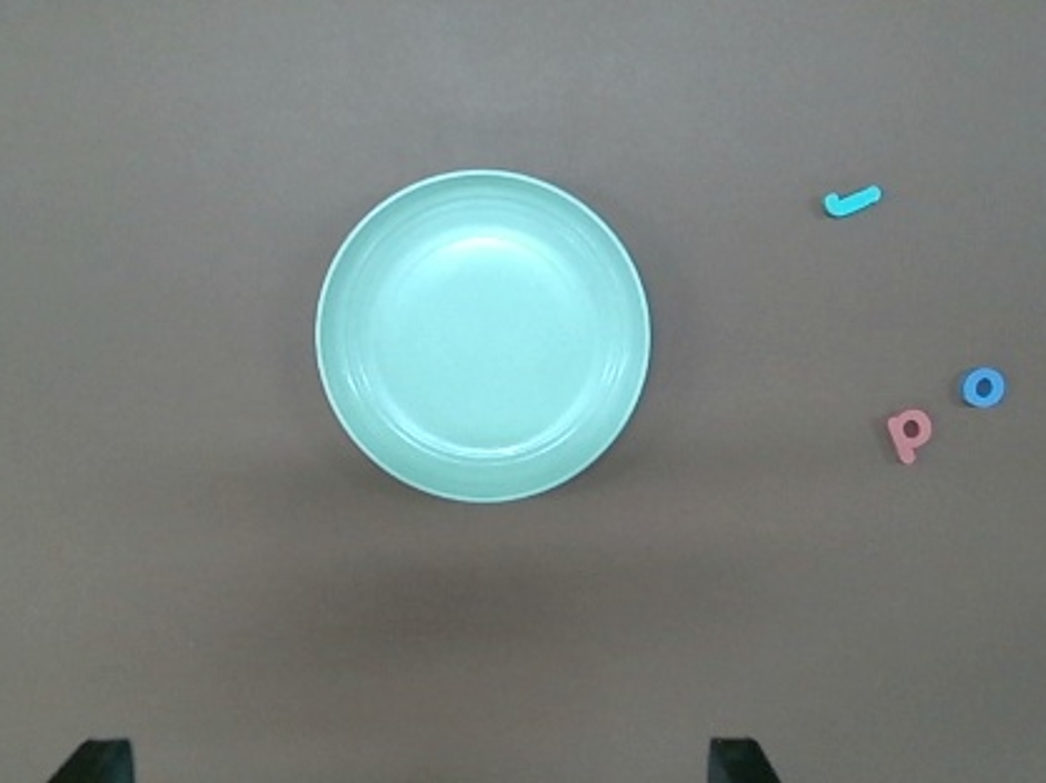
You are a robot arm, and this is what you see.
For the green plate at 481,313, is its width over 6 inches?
Yes.

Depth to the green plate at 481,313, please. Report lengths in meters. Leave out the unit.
0.591

